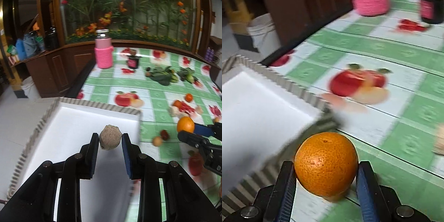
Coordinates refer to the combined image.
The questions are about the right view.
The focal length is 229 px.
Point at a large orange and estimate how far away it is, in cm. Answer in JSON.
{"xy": [326, 169], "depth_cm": 10.7}
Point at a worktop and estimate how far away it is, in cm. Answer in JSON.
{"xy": [413, 84], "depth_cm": 27.8}
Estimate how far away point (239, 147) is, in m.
0.258
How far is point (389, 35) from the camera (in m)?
0.381
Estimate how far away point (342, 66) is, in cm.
34.1
